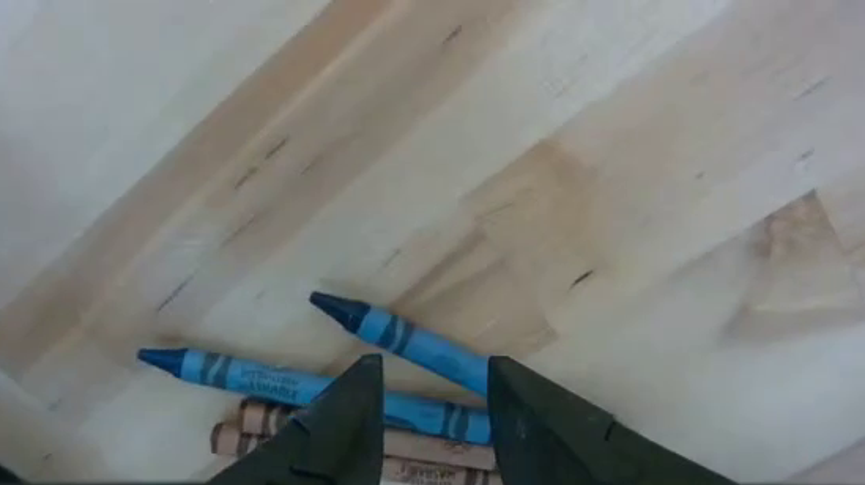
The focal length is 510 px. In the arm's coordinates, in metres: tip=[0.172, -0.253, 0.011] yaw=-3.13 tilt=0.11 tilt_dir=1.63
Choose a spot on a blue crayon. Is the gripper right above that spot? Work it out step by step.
Blue crayon: pixel (285, 386)
Spot straight below the gripper: (432, 342)
Gap right in the picture ≈ -0.036 m
Gap up in the picture ≈ -0.015 m
Picture right, in the arm's axes = (cos(yaw), sin(yaw)) = (cos(-3.13), sin(-3.13)) = (-1.000, -0.012)
Picture up, in the arm's axes = (-sin(yaw), cos(yaw)) = (0.012, -1.000)
Move = gap right × picture right + gap up × picture up = -0.036 × (-1.000, -0.012) + (-0.015) × (0.012, -1.000) = (0.036, 0.015) m
New position = tip + move = (0.172, -0.253) + (0.036, 0.015) = (0.208, -0.238) m
Distance to move = √(0.036² + 0.015²) = 0.039 m
Lined up (within 0.02 m)? 0.039 ≥ 0.02, so no
